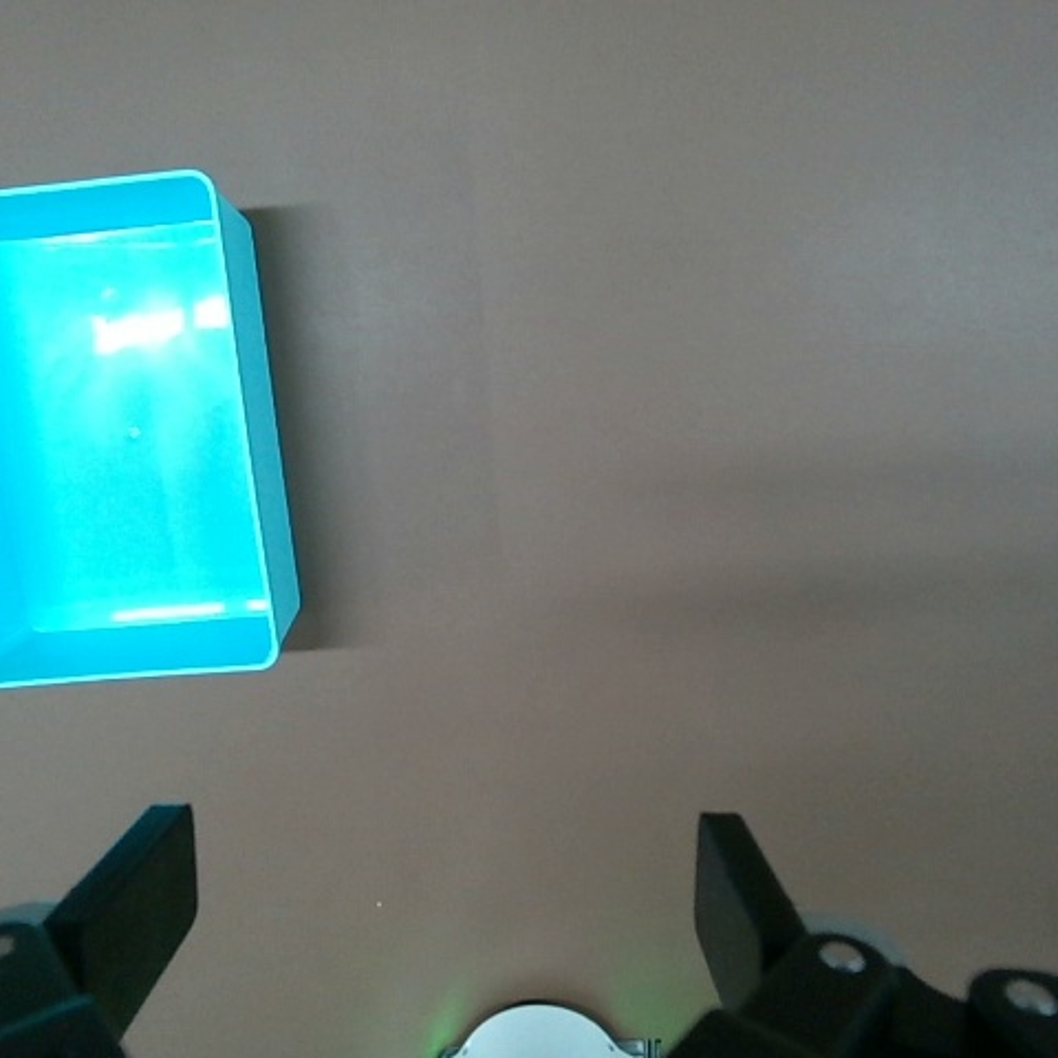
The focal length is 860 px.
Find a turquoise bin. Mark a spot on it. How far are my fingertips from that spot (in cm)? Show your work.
Where the fingertips would meet: at (447, 861), depth: about 16.4 cm
Turquoise bin: at (65, 347), depth: about 63.9 cm
Forward = object depth - fingertip depth = 63.9 - 16.4 = 47.5 cm
Right of the fingertips: about -31.8 cm
Down from the fingertips: about -20.6 cm
Straight-line distance = sqrt(forward^2 + right^2 + down^2) = sqrt(47.5^2 + (-31.8)^2 + (-20.6)^2) = 60.8 cm
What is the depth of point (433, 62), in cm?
59.7
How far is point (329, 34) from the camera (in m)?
0.595
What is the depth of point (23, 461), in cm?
65.6
